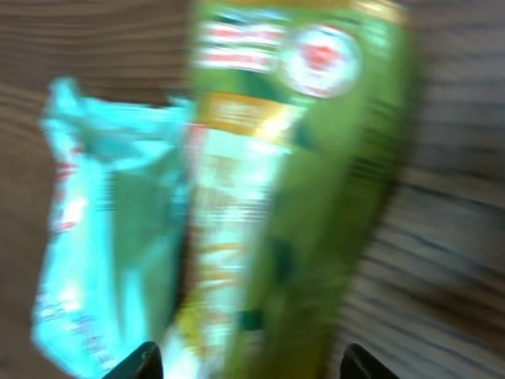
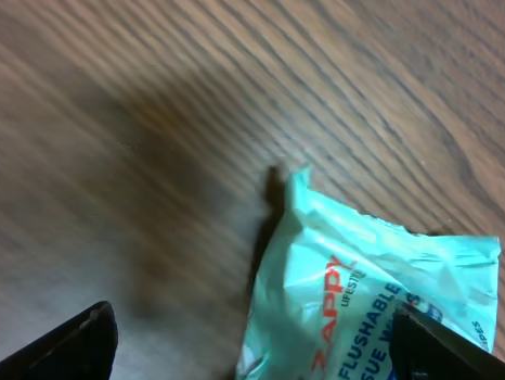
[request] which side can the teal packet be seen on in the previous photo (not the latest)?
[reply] left
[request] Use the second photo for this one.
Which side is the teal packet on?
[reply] right
